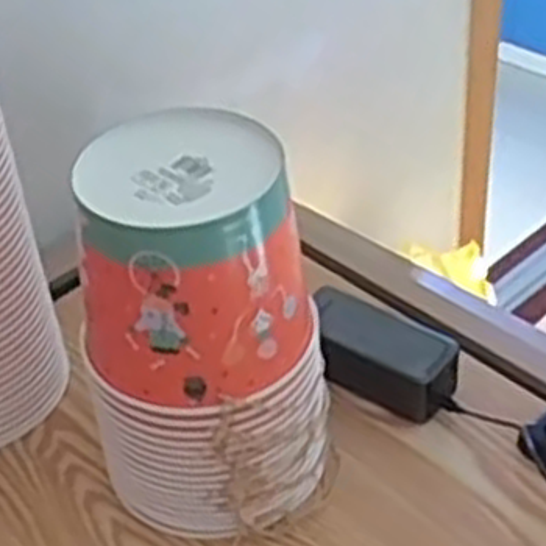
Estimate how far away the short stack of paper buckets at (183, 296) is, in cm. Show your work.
Opposite edges: (150, 113), (235, 537)
Actual size: about 29.0 cm
Apparent size = sqrt((235 - 150)^2 + (537 - 113)^2) = 432 px
Focal length: about 1100 px
Distance from the camera = focal length * actual size / apparent size = 1100 * 29.0 / 432 = 73.8 cm
